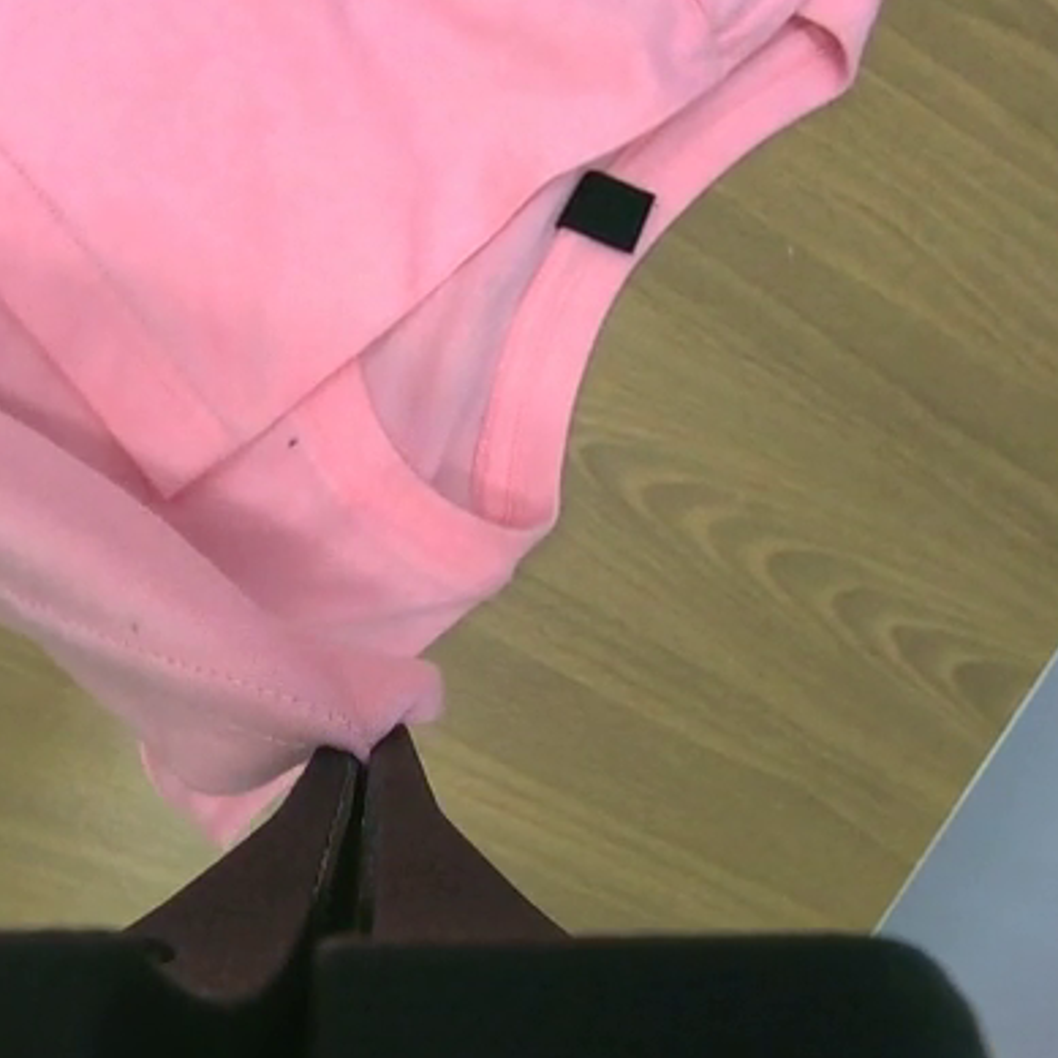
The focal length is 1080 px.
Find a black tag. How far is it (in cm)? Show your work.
Position in the image: (605, 208)
Endpoints: (570, 196), (644, 224)
Apparent size = √((644 - 570)² + (224 - 196)²) = 79 px
Actual size ≈ 2.1 cm
Distance from the camera = focal length · actual size / apparent size = 1080 · 2.1 / 79 = 28.7 cm
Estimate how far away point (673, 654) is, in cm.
31.6
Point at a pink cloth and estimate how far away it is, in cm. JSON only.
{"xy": [134, 303], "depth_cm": 25.6}
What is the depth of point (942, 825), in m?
0.353
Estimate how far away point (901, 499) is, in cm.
31.9
